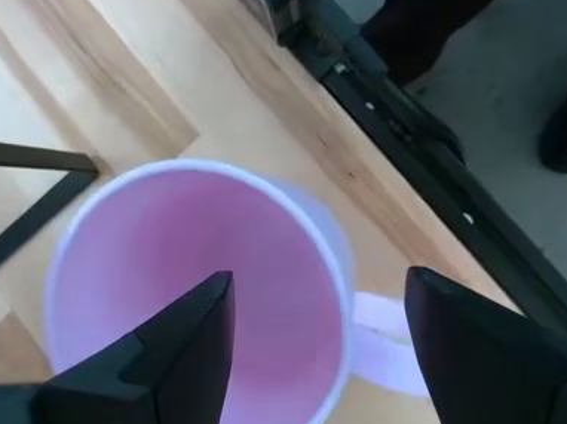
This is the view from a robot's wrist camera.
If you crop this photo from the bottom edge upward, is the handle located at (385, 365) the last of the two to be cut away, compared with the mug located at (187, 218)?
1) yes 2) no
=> 2
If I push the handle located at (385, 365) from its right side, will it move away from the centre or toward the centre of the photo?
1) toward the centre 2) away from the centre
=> 1
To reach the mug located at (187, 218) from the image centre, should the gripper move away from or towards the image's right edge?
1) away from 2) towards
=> 1
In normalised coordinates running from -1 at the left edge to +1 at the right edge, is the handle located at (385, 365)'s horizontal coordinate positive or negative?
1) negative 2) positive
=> 2
